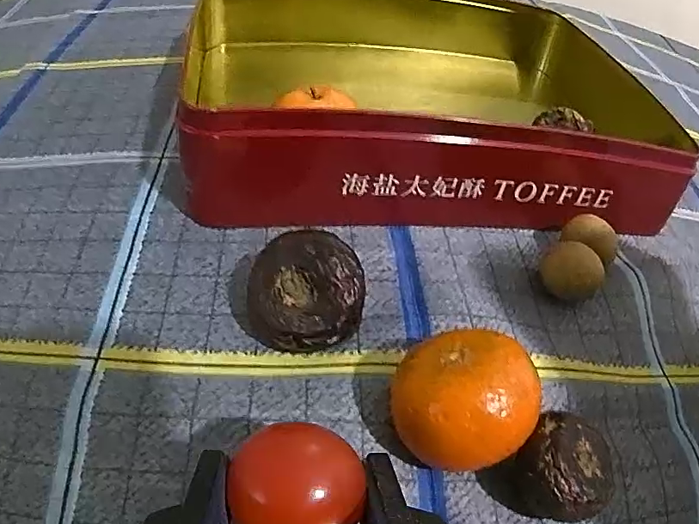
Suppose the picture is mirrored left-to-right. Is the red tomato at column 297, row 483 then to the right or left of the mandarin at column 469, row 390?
Right.
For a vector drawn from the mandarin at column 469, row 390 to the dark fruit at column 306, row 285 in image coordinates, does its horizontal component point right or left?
Left.
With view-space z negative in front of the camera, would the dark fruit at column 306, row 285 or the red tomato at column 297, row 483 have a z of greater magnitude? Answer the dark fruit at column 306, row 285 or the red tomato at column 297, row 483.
The dark fruit.
